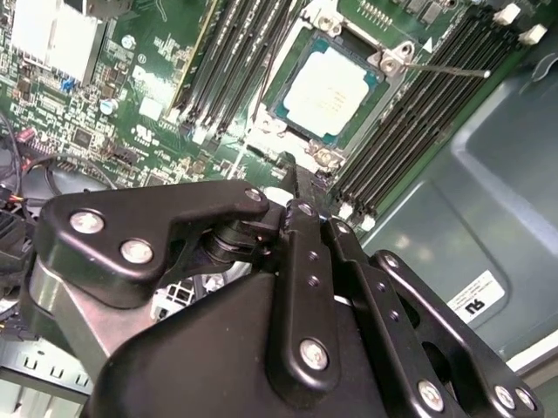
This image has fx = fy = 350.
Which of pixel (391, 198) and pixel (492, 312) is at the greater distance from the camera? pixel (391, 198)
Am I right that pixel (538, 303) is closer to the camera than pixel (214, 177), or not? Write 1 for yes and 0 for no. 1
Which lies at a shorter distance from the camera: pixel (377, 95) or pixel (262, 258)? pixel (262, 258)
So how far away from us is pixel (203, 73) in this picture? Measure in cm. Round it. 22 cm
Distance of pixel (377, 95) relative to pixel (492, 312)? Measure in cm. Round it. 14 cm
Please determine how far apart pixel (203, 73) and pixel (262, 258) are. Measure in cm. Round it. 15 cm
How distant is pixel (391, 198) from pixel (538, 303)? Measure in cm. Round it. 13 cm
